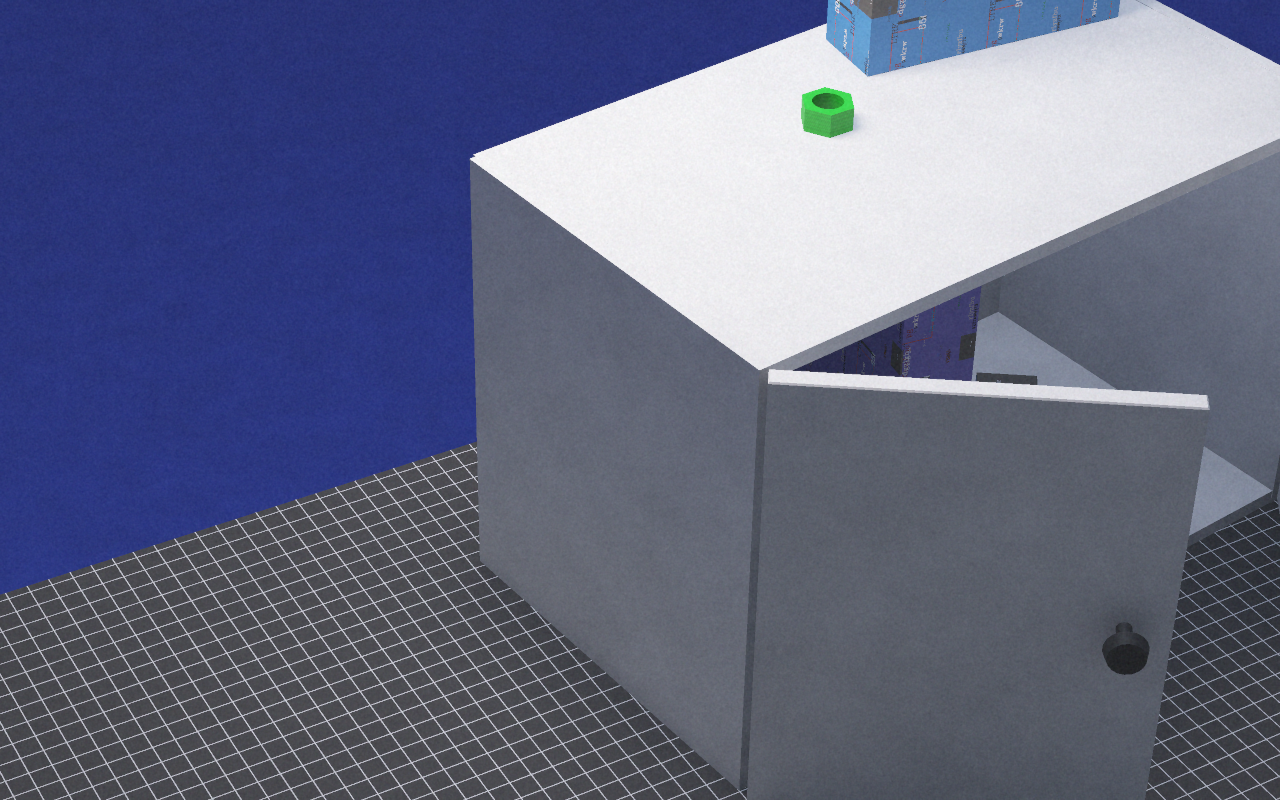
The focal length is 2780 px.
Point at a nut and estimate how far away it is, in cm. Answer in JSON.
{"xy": [827, 112], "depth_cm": 178.7}
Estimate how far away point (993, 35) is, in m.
1.889
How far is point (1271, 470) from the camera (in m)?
2.013
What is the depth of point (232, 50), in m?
4.431
